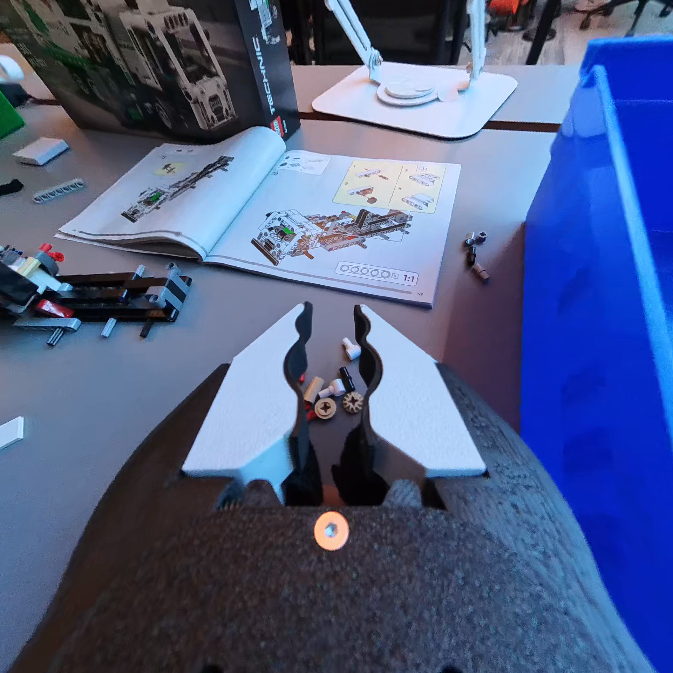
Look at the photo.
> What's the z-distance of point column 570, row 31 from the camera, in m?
2.25 meters.
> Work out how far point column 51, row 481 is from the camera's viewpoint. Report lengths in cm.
17 centimeters.
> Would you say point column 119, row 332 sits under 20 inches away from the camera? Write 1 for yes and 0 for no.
1
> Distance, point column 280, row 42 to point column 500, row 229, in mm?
290 millimeters.
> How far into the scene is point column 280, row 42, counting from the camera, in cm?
29 centimeters.
